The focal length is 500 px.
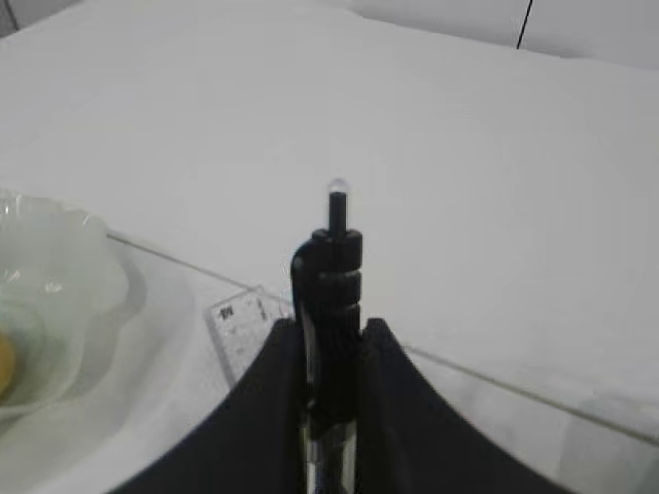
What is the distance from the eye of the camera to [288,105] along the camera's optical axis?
0.639 meters

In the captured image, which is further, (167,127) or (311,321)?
(167,127)

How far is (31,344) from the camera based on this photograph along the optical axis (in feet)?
1.211

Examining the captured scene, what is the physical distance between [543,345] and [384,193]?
8.18 inches

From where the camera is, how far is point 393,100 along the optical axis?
0.655m

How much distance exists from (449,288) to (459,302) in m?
0.016

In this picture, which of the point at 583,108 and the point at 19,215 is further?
the point at 583,108

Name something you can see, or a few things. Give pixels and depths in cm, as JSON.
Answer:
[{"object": "pen", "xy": [332, 268], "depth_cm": 10.9}]

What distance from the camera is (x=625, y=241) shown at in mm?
471

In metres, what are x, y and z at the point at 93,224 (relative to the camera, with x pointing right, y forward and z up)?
(-0.182, 0.389, 0.002)

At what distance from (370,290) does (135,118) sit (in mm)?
371

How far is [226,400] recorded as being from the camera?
0.267ft

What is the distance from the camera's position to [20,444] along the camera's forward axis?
0.319m

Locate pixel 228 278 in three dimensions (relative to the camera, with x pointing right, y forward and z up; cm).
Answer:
(-8.7, 42.4, -4.3)

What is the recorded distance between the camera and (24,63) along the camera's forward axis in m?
0.698

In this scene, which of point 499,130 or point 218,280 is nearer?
point 218,280

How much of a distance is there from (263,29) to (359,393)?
79.5cm

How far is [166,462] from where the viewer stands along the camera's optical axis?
6.6 centimetres
